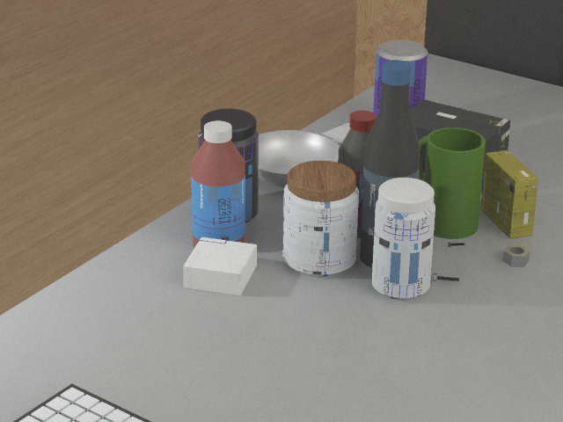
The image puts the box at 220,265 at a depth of 1.56 meters.
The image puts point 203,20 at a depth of 4.44 meters.
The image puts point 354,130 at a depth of 1.63 meters.
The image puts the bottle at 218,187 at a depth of 1.60 meters.
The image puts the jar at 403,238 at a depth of 1.52 meters.
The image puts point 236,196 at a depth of 1.61 meters.
